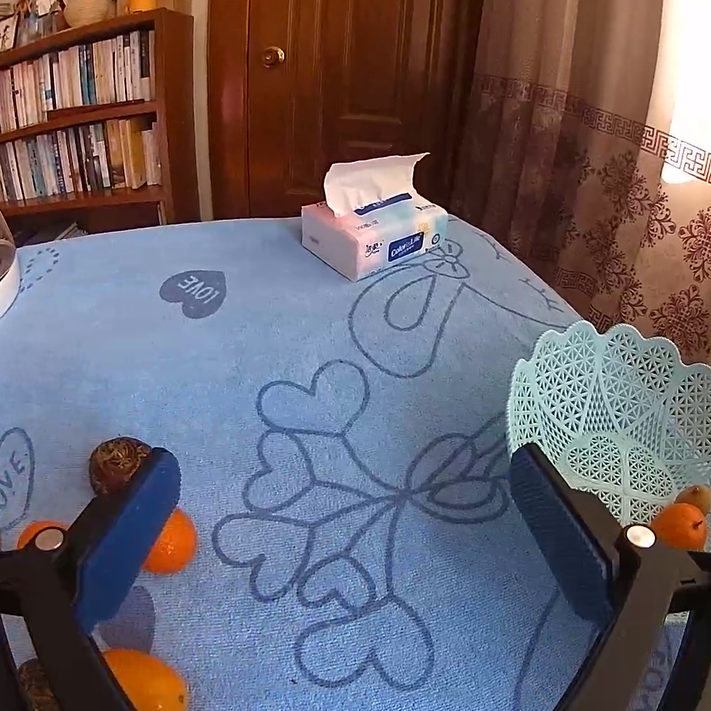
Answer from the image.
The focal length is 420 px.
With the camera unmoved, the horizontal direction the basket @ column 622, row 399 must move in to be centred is left.
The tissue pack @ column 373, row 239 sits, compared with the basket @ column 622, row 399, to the left in the photo.
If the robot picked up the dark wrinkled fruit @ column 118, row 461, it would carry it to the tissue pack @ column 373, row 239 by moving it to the right in the frame.
